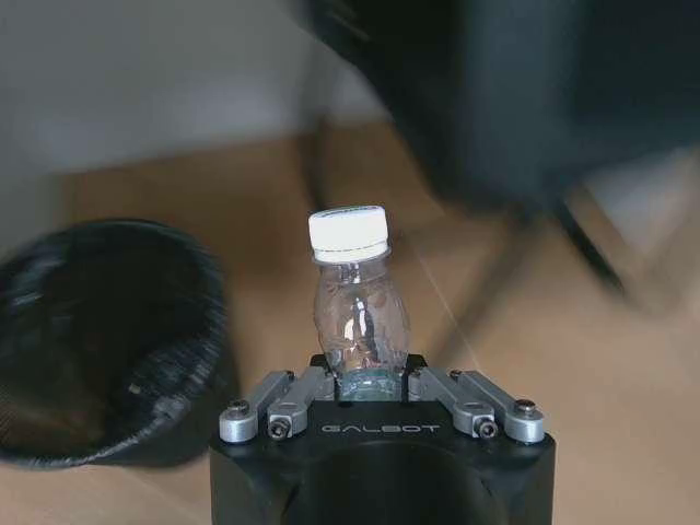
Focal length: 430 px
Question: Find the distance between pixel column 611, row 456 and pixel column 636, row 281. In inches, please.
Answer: Approximately 14.3in

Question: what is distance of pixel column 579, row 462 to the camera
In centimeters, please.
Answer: Approximately 67.7cm

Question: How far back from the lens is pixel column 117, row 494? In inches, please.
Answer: Approximately 24.1in

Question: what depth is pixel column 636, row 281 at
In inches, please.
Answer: Approximately 33.7in

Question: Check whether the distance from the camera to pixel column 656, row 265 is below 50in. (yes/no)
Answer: Yes

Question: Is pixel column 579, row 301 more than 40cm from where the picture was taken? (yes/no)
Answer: Yes

